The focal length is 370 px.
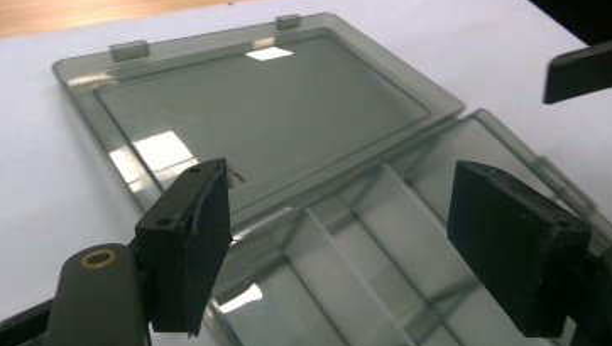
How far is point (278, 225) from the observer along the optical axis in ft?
0.47

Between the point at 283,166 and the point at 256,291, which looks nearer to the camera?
the point at 256,291

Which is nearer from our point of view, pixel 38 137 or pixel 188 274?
pixel 188 274

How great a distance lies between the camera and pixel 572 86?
0.19 m

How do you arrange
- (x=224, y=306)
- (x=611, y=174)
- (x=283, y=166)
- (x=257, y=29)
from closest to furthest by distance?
(x=224, y=306), (x=283, y=166), (x=257, y=29), (x=611, y=174)

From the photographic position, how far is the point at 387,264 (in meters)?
0.19

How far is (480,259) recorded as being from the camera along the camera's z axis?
0.07 m

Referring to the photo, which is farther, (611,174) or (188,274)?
(611,174)

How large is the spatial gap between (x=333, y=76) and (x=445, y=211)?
12.0 cm

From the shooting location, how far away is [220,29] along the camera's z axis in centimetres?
25.7

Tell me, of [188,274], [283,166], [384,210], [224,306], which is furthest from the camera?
[283,166]

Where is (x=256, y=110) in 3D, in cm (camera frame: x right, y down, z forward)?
(-3.0, -3.8, 22.2)

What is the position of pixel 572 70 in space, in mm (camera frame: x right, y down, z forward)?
(136, -53, 188)

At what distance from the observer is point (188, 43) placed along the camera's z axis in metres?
0.24

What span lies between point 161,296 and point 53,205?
128mm

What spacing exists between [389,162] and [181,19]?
0.18 m

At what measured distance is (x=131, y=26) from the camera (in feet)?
0.77

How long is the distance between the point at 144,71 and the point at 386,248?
0.17m

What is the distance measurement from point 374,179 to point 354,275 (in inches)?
2.23

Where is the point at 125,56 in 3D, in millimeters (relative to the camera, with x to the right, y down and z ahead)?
(-106, -69, 214)

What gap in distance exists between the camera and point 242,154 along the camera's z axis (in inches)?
7.88

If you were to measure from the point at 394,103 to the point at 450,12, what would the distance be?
0.18 metres

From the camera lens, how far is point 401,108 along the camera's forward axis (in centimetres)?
26.5
